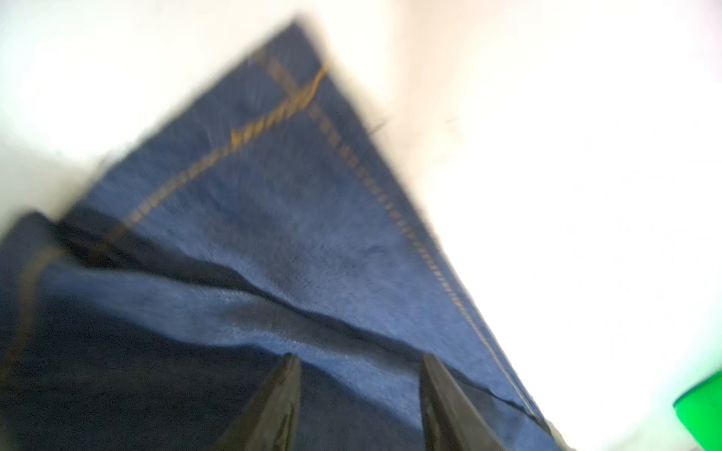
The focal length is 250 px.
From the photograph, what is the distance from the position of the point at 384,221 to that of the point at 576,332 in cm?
18.8

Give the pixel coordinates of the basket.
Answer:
(703, 410)

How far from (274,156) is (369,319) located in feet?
0.28

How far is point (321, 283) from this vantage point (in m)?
0.11

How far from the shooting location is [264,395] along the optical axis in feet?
0.23

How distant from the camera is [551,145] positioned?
0.348ft

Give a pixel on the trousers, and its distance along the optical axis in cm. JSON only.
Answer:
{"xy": [274, 233], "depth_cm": 9.4}

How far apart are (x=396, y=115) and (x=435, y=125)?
0.02m

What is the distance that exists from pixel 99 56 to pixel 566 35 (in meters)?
0.14

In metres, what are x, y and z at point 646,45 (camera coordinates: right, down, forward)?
(0.109, -0.064, 0.096)

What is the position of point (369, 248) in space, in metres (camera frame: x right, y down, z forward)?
(0.004, 0.009, 0.108)

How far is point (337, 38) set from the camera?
0.238 feet

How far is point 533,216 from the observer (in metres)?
0.12

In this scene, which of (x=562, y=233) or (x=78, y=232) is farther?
(x=562, y=233)

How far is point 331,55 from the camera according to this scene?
0.07 metres

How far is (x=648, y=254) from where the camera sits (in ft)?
0.53

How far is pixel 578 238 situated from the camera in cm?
13.8

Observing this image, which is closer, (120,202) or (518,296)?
(120,202)

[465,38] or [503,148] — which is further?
[503,148]
